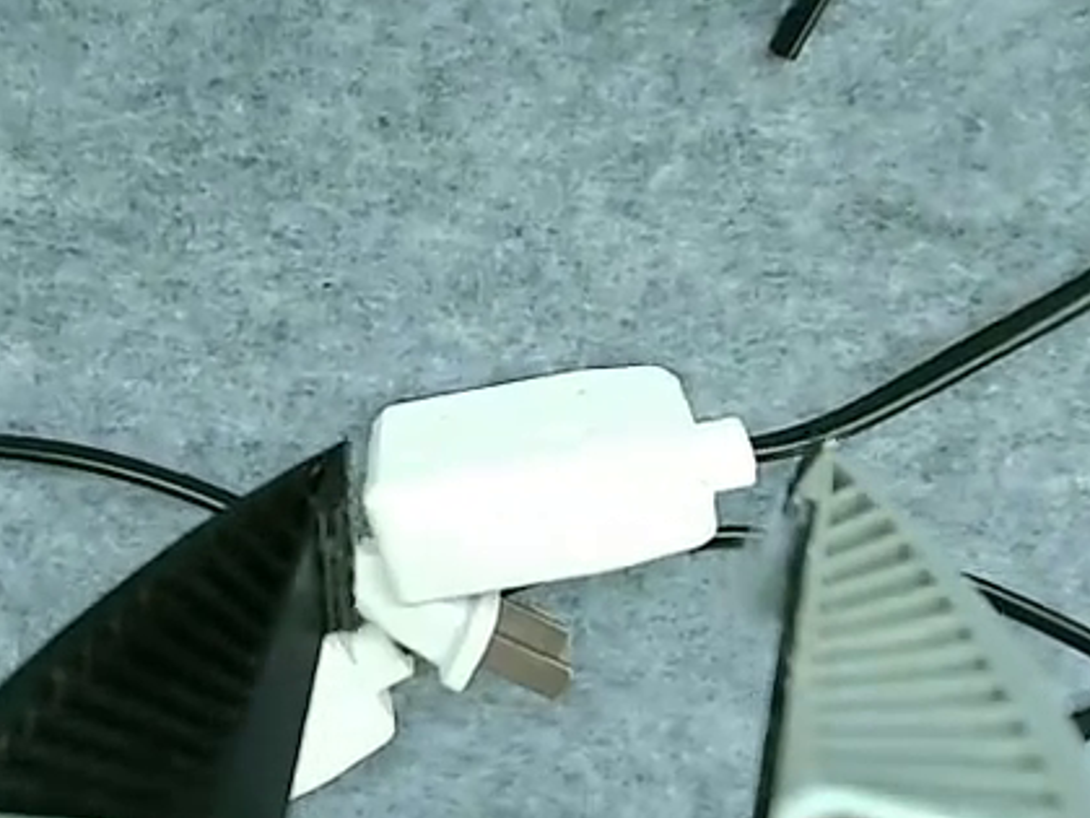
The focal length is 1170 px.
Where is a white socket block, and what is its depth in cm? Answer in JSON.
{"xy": [567, 473], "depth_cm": 16.5}
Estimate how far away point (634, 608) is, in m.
0.21
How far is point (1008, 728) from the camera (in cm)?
8.7
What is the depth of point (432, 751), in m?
0.22
